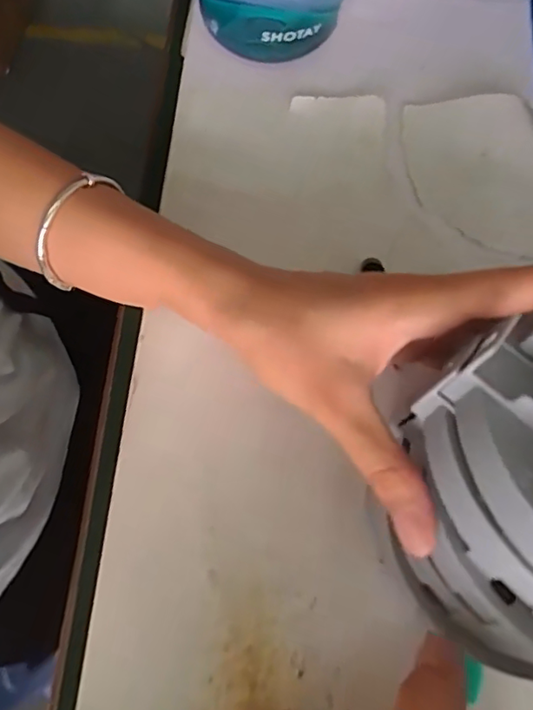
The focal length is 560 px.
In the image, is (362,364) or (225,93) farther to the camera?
(225,93)

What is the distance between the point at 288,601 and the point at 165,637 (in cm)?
5.4

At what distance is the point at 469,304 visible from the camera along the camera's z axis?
206 mm

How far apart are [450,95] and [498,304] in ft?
0.60

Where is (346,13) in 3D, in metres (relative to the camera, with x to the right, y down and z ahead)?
(0.052, -0.225, 0.345)

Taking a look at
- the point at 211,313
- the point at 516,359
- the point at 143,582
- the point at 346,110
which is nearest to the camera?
the point at 516,359

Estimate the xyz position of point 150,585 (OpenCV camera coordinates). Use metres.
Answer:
(-0.054, 0.098, 0.262)

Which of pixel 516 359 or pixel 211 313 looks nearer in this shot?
pixel 516 359

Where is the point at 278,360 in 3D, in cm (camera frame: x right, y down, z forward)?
(0.3, 0.0, 22.3)

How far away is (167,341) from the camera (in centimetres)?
28.2

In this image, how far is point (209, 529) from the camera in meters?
0.27

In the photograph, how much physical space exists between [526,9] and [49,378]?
40.9 cm

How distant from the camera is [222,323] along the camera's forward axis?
0.758 feet

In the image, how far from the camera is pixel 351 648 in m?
0.26

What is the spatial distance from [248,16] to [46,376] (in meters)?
0.28

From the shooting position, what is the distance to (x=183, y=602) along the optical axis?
25.9cm

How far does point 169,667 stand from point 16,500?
18.5 cm

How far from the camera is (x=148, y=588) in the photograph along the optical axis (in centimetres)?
26.1

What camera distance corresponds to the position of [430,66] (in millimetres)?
333

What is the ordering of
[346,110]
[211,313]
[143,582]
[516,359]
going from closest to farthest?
[516,359] → [211,313] → [143,582] → [346,110]

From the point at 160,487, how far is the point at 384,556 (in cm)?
10.3

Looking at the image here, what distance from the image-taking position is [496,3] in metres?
0.35

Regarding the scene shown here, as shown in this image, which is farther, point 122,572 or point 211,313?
point 122,572
